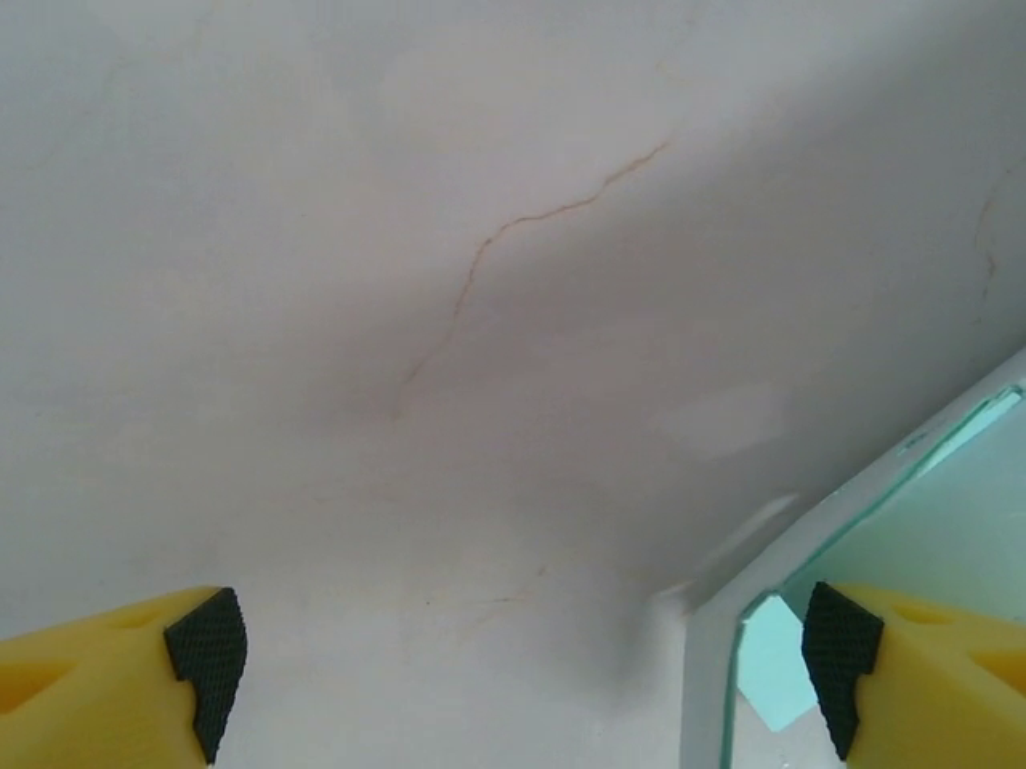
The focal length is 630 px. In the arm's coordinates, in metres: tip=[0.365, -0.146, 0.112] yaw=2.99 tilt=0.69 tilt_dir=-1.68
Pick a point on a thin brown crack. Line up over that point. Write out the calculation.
Thin brown crack: at (646, 159)
Where the gripper would land: (536, 578)
Error right in the picture ≈ 0.039 m
Error up in the picture ≈ 0.133 m
Picture right, in the arm's axes = (cos(yaw), sin(yaw)) = (cos(2.99), sin(2.99)) = (-0.989, 0.151)
Picture up, in the arm's axes = (-sin(yaw), cos(yaw)) = (-0.151, -0.989)
Move = error right × picture right + error up × picture up = 0.039 × (-0.989, 0.151) + 0.133 × (-0.151, -0.989) = (-0.059, -0.126) m
New position = tip + move = (0.365, -0.146) + (-0.059, -0.126) = (0.306, -0.272) m
Distance to move = √((-0.059)² + (-0.126)²) = 0.139 m
Lined up before the move (within 0.02 m)? 0.139 ≥ 0.02, so no
